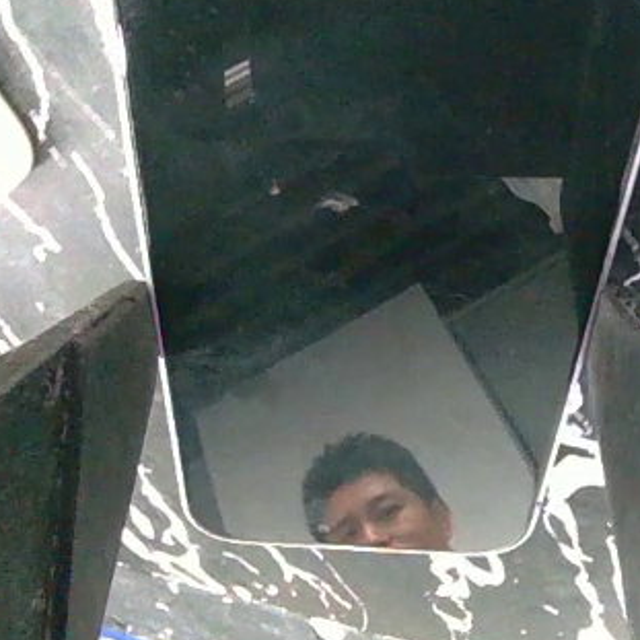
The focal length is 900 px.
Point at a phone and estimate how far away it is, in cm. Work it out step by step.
Position in the image: (389, 147)
Edge pixels: (138, 174), (623, 210)
Size in the image = sqrt((623 - 138)**2 + (210 - 174)**2) = 486 px
Physical size ~ 7.0 cm
Depth = focal length * physical size / size in the image = 900 * 7.0 / 486 = 13.0 cm
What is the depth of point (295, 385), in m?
0.155
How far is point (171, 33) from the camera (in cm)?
11.4
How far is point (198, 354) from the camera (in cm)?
15.1
